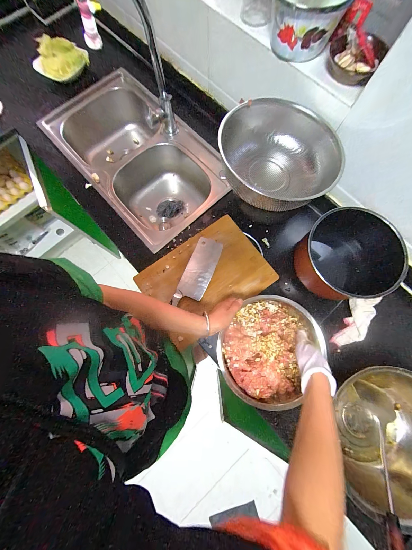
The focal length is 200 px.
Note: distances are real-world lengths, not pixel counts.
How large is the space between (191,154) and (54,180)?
560 mm

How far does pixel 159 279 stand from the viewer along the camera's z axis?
592 millimetres

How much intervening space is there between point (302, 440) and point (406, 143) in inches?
24.00

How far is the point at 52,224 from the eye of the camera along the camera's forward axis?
132.7cm

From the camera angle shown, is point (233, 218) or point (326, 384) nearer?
point (326, 384)

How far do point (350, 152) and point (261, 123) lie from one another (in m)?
0.236

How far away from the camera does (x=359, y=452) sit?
0.503m

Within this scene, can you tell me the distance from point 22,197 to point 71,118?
0.514 metres

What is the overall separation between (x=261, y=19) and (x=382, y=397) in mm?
977

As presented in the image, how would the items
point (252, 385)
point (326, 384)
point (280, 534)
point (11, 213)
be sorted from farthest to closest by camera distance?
point (11, 213) > point (252, 385) > point (326, 384) > point (280, 534)

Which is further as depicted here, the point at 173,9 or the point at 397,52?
the point at 173,9

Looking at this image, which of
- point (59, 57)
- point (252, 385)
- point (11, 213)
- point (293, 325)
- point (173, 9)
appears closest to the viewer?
point (252, 385)

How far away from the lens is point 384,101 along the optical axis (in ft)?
1.309

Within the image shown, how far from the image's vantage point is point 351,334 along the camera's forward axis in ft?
1.844

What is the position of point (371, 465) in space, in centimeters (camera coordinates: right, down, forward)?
(40.4, 46.5, 48.8)

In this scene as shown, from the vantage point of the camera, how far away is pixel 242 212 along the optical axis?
62.7 cm

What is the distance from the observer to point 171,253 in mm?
617

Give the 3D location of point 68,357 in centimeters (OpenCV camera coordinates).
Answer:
(-13.6, 8.1, 19.8)

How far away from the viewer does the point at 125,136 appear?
93.9 cm

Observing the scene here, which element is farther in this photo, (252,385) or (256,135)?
(256,135)

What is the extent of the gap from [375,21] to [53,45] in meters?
1.036

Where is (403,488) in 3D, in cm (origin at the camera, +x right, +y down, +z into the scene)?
(41.0, 44.4, 41.5)

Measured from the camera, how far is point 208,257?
612mm
